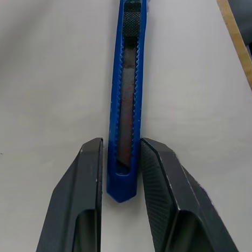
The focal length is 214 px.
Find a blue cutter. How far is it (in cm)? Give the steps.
Position in the image: (126, 97)
Edge pixels: (111, 100), (142, 101)
Apparent span = √((142 − 111)² + (101 − 100)²) = 31 px
Actual span ≈ 1.4 cm
Distance from the camera = focal length × actual span ÷ apparent span = 214 × 1.4 ÷ 31 = 9.7 cm
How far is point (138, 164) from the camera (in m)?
0.097
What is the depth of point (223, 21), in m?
0.106
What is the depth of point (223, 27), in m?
0.105
